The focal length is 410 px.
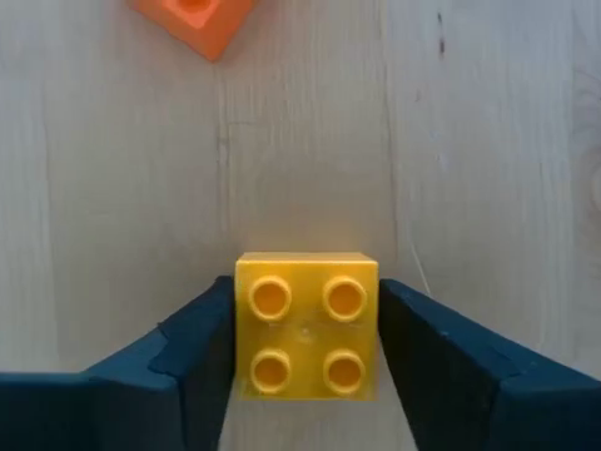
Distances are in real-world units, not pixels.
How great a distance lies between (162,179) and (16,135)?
0.123 feet

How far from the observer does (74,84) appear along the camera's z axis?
95 mm

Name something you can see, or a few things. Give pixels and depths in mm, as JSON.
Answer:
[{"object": "orange block", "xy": [197, 20], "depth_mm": 87}, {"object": "yellow block", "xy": [307, 326], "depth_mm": 87}]

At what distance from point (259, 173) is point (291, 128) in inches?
0.52

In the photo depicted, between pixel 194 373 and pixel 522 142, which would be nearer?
pixel 194 373

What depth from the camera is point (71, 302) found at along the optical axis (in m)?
0.10

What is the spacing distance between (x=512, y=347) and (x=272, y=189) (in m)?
0.06

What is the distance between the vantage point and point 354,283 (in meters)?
0.09

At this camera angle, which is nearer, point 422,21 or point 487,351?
point 487,351

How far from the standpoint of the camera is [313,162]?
0.10 m

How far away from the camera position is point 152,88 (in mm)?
96

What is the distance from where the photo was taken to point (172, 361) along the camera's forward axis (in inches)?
2.44

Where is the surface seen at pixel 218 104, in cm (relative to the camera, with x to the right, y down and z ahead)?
(-2.0, -2.9, 9.8)

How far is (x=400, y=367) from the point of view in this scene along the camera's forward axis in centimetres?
9.2

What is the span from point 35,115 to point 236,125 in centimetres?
4.9

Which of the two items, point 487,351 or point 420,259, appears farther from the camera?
point 420,259

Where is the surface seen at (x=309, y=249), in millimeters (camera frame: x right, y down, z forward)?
(2, 6, 101)

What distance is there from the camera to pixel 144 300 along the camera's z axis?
0.10m
